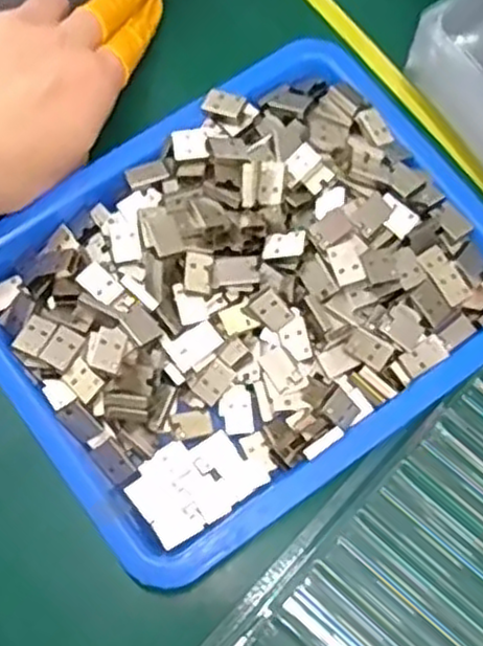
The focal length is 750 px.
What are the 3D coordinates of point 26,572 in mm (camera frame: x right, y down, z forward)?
(-93, 107, 311)

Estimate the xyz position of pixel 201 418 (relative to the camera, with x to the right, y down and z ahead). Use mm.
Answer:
(-17, 41, 319)

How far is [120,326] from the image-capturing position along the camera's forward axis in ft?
1.023

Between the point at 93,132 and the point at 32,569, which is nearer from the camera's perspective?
the point at 32,569

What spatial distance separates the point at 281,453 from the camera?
0.309 m

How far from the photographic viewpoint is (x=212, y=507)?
11.96 inches

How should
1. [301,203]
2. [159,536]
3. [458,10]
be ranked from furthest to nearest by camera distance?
[458,10], [301,203], [159,536]

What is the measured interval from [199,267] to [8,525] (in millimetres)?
138

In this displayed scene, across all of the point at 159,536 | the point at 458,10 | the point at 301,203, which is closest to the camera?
the point at 159,536

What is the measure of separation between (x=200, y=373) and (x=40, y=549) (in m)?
0.103

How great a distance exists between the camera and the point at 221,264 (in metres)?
0.320

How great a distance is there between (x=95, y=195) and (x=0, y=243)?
4.7 cm

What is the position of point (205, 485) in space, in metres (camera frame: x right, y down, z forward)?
(-0.015, 0.068, 0.308)

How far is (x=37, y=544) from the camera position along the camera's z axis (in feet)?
1.028

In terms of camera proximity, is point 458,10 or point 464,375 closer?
point 464,375

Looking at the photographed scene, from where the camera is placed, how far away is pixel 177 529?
300 mm

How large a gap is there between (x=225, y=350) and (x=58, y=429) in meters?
0.077

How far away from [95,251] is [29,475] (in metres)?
0.101

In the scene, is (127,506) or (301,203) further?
(301,203)

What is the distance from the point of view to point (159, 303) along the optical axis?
1.056 ft

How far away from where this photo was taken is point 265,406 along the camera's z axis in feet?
1.035

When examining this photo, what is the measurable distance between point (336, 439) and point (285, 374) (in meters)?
0.035

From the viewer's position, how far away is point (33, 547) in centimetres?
31.3
